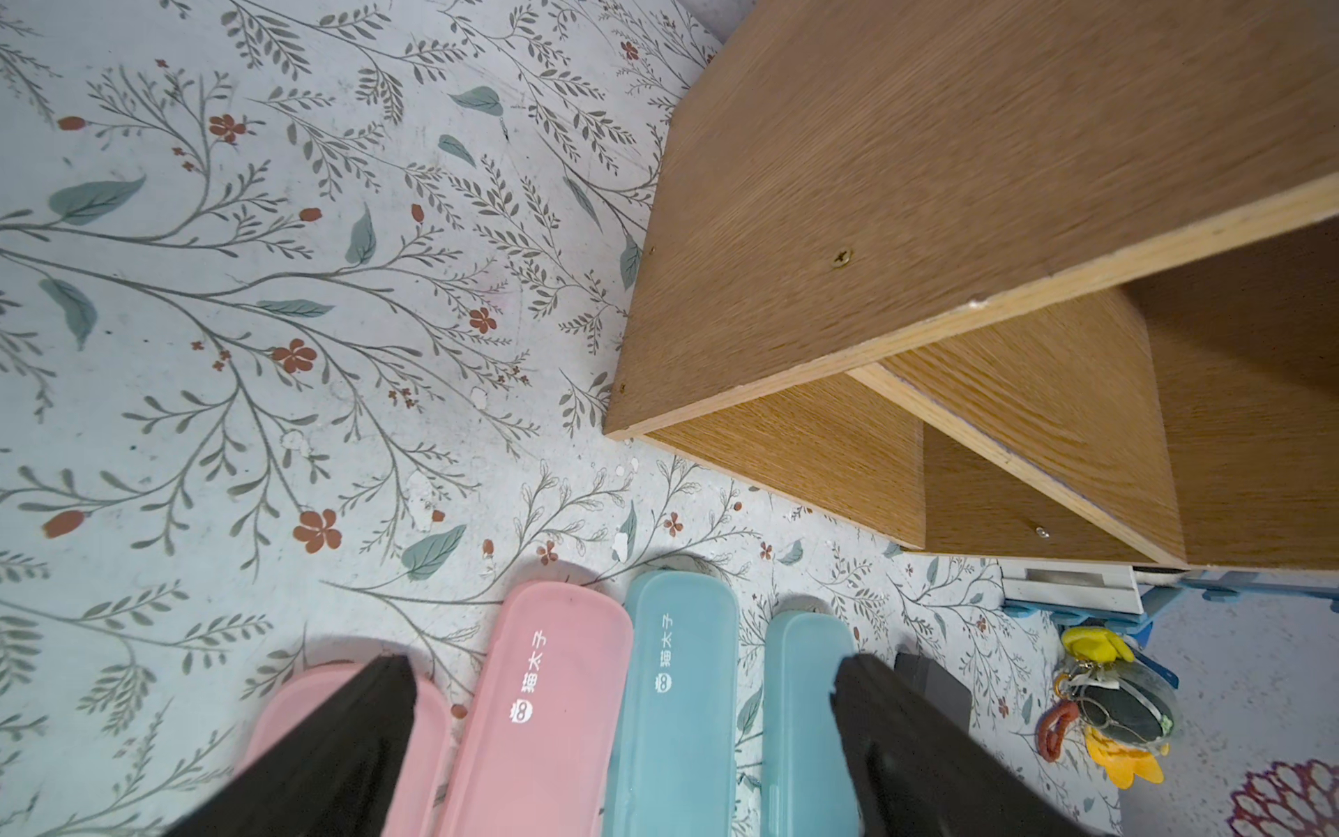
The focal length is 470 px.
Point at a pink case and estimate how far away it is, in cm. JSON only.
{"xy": [532, 762], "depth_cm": 21.7}
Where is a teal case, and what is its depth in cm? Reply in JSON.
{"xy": [671, 765], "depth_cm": 25.1}
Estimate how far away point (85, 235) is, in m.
0.187
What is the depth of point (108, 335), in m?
0.185
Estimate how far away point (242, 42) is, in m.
0.227
